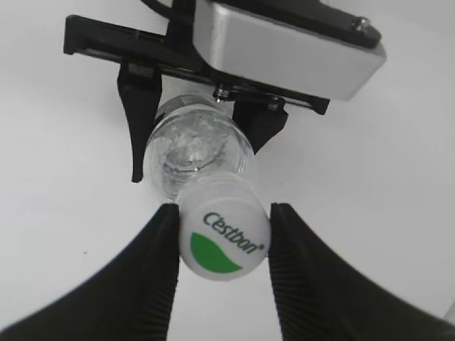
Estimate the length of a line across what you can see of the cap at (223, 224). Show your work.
True span ~ 4.0 cm
Endpoints: (222, 171), (226, 280)
Span in pixels = sqrt((226 - 222)**2 + (280 - 171)**2) = 109 px
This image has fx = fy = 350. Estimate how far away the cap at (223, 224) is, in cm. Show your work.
Depth = focal length * true span / span in pixels = 350 * 4.0 / 109 = 12.8 cm
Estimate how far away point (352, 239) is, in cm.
37.7
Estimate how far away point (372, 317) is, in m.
0.061
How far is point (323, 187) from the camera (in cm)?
35.0
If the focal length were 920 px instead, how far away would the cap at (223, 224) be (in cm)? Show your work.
Depth = focal length * true span / span in pixels = 920 * 4.0 / 109 = 33.8 cm
